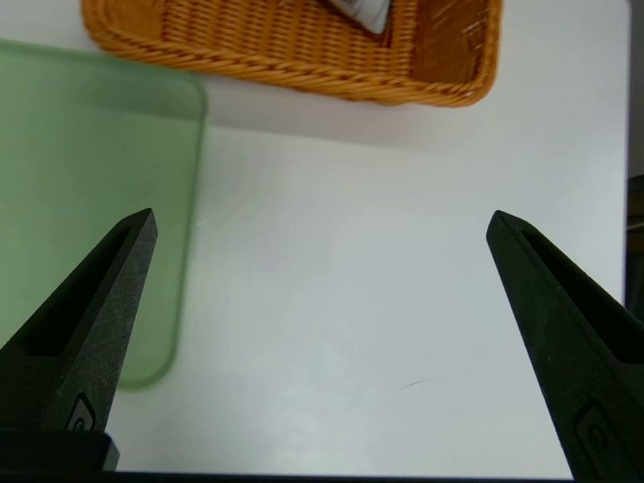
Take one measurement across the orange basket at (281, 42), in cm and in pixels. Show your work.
Real span: about 27.1 cm
Edge pixels: (111, 53), (497, 53)
Span in pixels = 497 - 111 = 386 px
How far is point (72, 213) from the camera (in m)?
0.354
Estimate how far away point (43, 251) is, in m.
0.349
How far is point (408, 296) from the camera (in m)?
0.380
